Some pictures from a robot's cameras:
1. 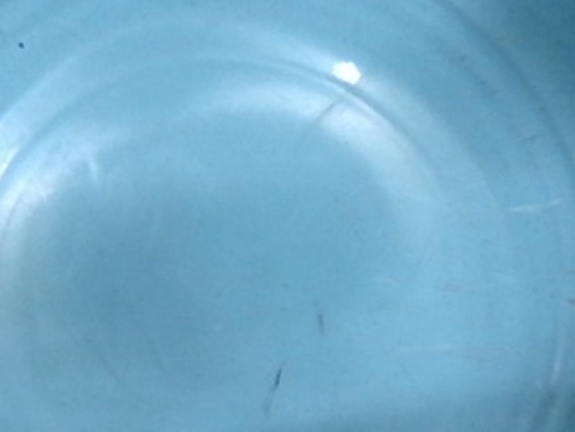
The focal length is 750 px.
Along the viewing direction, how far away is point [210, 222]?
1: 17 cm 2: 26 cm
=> 1
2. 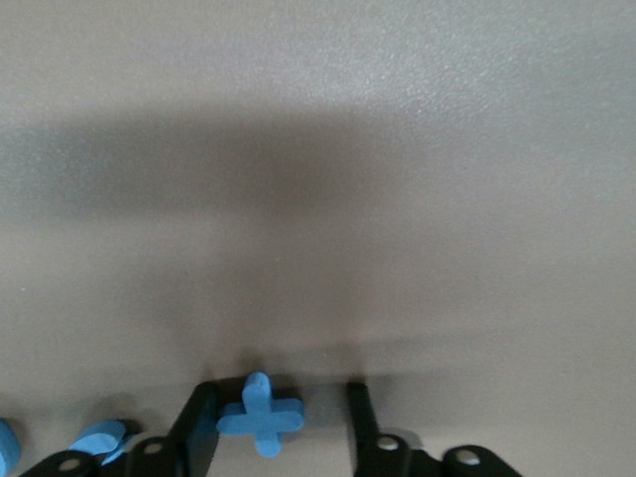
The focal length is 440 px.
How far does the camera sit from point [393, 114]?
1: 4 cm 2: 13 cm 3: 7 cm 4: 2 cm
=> 2
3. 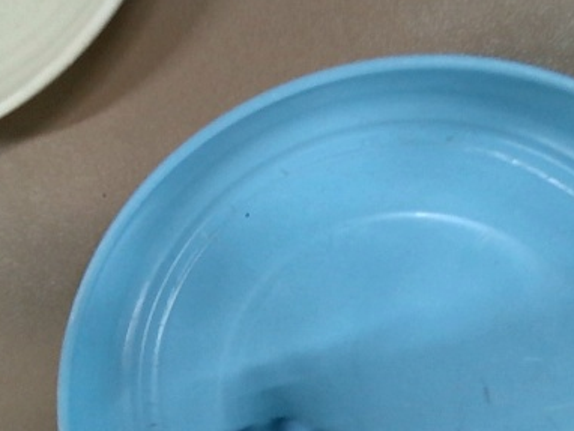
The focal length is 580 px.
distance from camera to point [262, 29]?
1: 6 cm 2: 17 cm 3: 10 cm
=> 2
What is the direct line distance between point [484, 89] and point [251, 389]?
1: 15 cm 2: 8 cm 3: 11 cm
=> 3
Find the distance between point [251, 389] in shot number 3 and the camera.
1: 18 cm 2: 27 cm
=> 1
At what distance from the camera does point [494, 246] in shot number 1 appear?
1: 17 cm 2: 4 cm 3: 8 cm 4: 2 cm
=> 1
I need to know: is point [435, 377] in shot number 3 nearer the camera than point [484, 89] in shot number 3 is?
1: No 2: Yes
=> 1
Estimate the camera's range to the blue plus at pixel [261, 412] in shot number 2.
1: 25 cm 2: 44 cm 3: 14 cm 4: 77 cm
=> 3
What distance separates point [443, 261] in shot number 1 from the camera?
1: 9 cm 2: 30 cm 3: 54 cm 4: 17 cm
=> 4
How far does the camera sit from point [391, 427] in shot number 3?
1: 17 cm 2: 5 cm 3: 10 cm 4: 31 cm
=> 1
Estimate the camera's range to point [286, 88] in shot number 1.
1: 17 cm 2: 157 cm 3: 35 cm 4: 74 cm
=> 1
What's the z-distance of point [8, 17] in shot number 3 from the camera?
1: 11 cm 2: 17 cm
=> 2
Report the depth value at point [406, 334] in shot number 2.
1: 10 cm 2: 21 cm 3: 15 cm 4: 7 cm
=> 3
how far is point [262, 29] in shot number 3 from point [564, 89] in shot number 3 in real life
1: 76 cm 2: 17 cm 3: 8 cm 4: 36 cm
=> 3
